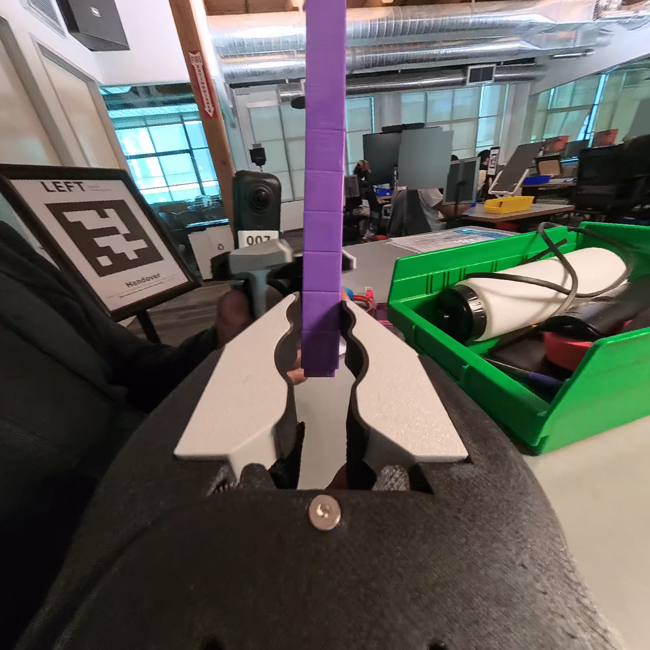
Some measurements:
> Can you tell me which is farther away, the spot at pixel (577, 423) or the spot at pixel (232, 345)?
the spot at pixel (577, 423)
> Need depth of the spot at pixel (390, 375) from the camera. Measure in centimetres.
about 8.7cm
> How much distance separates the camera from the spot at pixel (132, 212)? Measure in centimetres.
about 62.4cm
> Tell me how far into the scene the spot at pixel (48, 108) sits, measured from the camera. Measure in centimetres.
about 223.3cm
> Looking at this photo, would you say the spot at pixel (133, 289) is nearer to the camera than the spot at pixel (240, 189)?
no
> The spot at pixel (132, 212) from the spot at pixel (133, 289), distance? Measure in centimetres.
about 19.1cm
